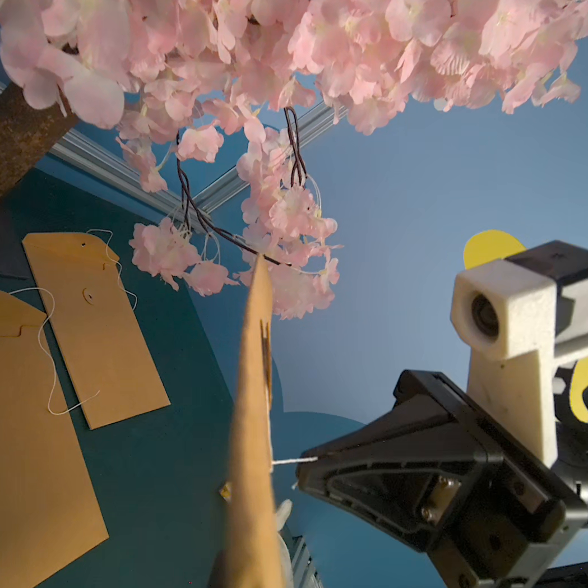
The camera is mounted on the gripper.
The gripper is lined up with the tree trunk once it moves 19cm left and 9cm up.
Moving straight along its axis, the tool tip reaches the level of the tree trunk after 30cm.
